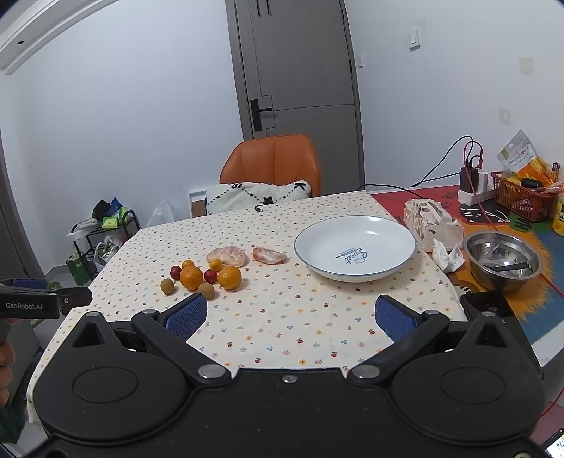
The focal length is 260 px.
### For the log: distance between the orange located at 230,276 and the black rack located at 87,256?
2197 mm.

